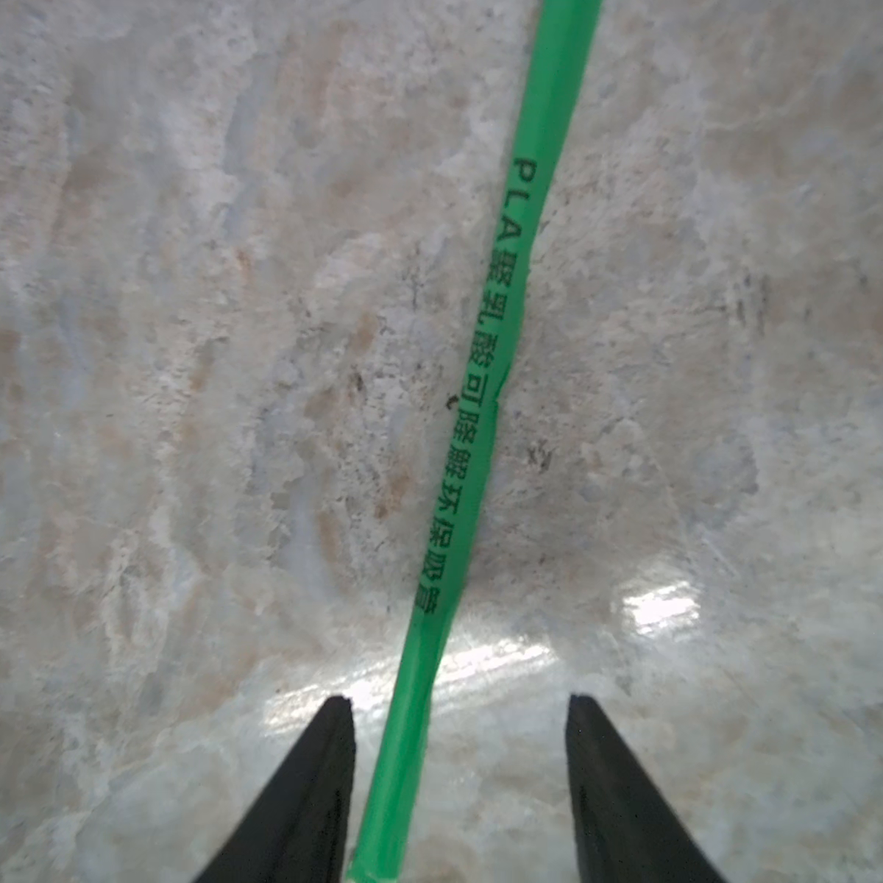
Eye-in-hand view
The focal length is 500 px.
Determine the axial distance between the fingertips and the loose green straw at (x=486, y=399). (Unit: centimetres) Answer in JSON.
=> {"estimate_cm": 3.7}
